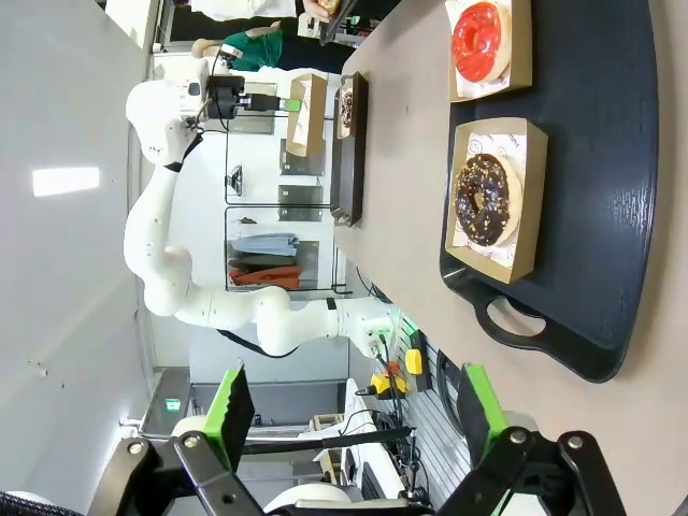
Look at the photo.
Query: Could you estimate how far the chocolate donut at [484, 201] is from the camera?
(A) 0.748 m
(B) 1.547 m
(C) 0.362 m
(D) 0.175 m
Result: (C) 0.362 m
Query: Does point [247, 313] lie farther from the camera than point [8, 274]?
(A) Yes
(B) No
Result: (B) No
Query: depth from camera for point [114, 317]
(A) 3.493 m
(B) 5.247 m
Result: (A) 3.493 m
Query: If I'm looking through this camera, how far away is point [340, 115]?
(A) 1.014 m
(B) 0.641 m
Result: (A) 1.014 m
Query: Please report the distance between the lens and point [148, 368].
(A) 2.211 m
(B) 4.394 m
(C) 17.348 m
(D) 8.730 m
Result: (B) 4.394 m
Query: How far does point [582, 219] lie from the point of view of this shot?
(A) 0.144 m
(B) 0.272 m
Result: (B) 0.272 m
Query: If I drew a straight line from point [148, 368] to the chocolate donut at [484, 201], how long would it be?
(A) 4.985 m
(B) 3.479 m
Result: (A) 4.985 m
